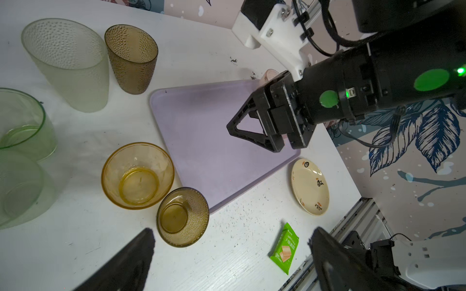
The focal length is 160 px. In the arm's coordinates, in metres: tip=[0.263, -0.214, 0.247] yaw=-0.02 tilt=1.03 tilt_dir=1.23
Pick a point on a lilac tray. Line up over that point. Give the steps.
Lilac tray: at (222, 165)
Where the gripper would land: (164, 236)
Error right in the picture ≈ 0.101 m
Error up in the picture ≈ 0.134 m
Picture right, in the arm's axes = (cos(yaw), sin(yaw)) = (cos(-0.02), sin(-0.02)) = (1.000, -0.020)
Picture up, in the arm's axes = (-sin(yaw), cos(yaw)) = (0.020, 1.000)
Move = error right × picture right + error up × picture up = 0.101 × (1.000, -0.020) + 0.134 × (0.020, 1.000) = (0.104, 0.132) m
Goal = tip + move = (0.263, -0.214) + (0.104, 0.132) = (0.367, -0.082) m
Length of the move = √(0.104² + 0.132²) = 0.168 m
Already lined up (within 0.02 m)? 0.168 ≥ 0.02, so no
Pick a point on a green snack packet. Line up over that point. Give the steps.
Green snack packet: at (284, 254)
Where the gripper would land: (164, 236)
Error right in the picture ≈ 0.249 m
Error up in the picture ≈ -0.034 m
Picture right, in the arm's axes = (cos(yaw), sin(yaw)) = (cos(-0.02), sin(-0.02)) = (1.000, -0.020)
Picture up, in the arm's axes = (-sin(yaw), cos(yaw)) = (0.020, 1.000)
Move = error right × picture right + error up × picture up = 0.249 × (1.000, -0.020) + (-0.034) × (0.020, 1.000) = (0.248, -0.039) m
Goal = tip + move = (0.263, -0.214) + (0.248, -0.039) = (0.511, -0.253) m
Length of the move = √(0.248² + (-0.039)²) = 0.251 m
Already lined up (within 0.02 m)? 0.251 ≥ 0.02, so no
